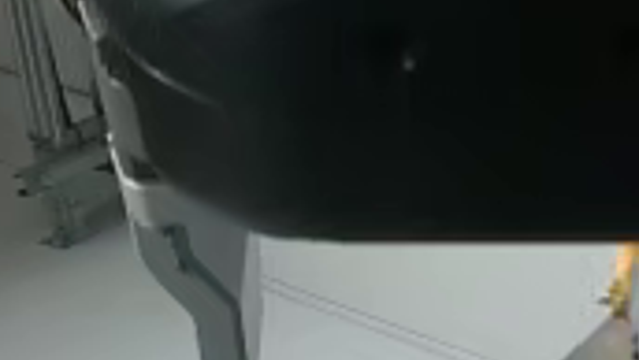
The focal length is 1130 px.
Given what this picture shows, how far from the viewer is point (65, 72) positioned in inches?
85.63

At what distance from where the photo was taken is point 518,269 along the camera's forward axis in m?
1.64

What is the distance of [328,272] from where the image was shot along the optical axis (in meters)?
1.91

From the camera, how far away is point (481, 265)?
168.6cm

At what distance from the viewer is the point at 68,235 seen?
7.201ft

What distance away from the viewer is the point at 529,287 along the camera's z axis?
1.64 metres

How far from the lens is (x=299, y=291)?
1967mm

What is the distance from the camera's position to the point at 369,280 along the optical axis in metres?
1.85
